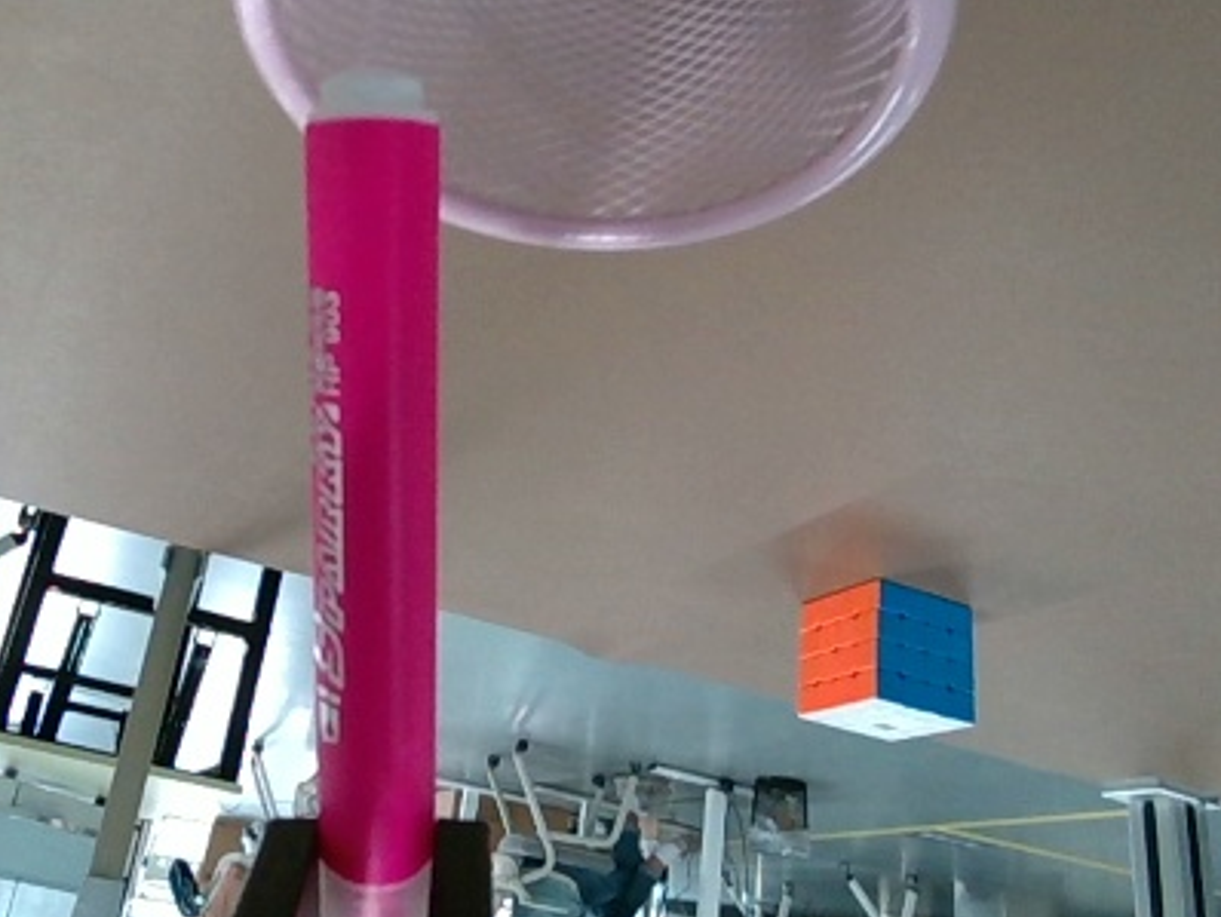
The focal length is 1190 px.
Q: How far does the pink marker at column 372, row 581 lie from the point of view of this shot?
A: Around 132 millimetres.
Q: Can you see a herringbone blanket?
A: Nope.
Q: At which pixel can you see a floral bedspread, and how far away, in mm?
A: I don't see any floral bedspread in this image.
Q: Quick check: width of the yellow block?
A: This image doesn't seem to have a yellow block in it.
